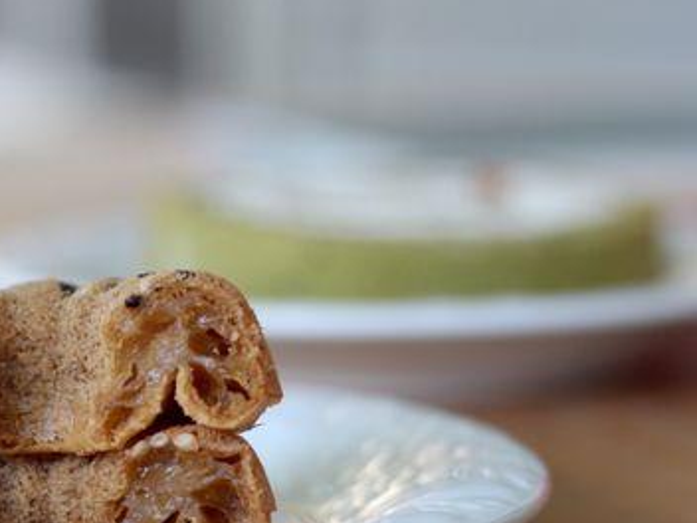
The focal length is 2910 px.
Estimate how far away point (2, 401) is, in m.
0.450
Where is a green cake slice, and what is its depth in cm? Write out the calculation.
Location: (410, 238)
Edge pixels: (153, 234), (656, 238)
Size in pixels = √((656 - 153)² + (238 - 234)²) = 503 px
Real size ≈ 11.7 cm
Distance = focal length · real size / size in pixels = 2910 · 11.7 / 503 = 67.7 cm
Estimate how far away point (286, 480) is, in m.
0.506
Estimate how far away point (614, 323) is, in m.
0.611
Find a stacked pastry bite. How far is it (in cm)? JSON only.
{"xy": [38, 415], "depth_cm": 44.9}
